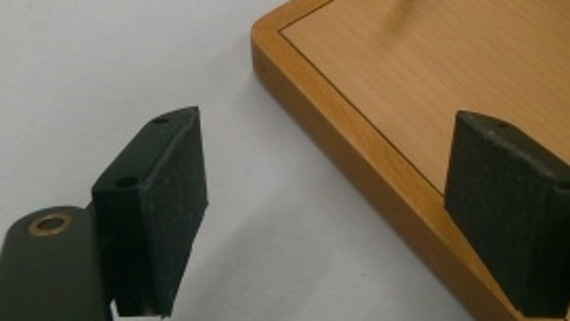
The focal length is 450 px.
Question: Find the distance between the surface at (439, 207) and the surface at (489, 57). Reply in plain English.
Answer: Looks like 5.6 centimeters.

Question: Report the depth value at the surface at (489, 57). Reply in plain English.
Answer: Depth: 14.4 centimeters.

Question: Find the distance between the surface at (117, 274) and the camera. Reply in plain English.
Answer: Maybe 7.8 centimeters.

Question: how far is the surface at (117, 274) from the surface at (266, 226) in real life
Reply in plain English.
Answer: Roughly 6.3 centimeters in a straight line.

Question: Can you estimate how far the surface at (420, 315) is from the surface at (191, 136)? Reply in plain English.
Answer: Roughly 8.0 centimeters in a straight line.

Question: Find the depth of the surface at (266, 226). Reply in plain English.
Answer: I'd say 13.7 centimeters.

Question: Please tell me the depth of the surface at (420, 315) as seen from the camera. Reply in plain English.
Answer: Depth: 12.5 centimeters.

